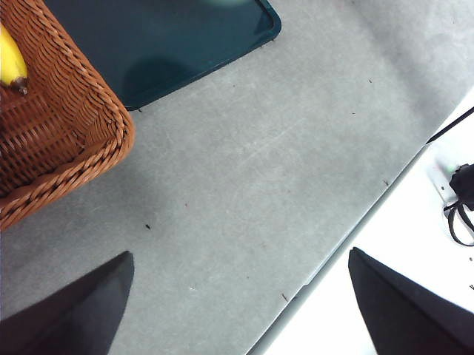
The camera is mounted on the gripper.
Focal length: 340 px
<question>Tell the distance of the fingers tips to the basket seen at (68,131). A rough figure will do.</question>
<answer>It measures 26 centimetres.</answer>
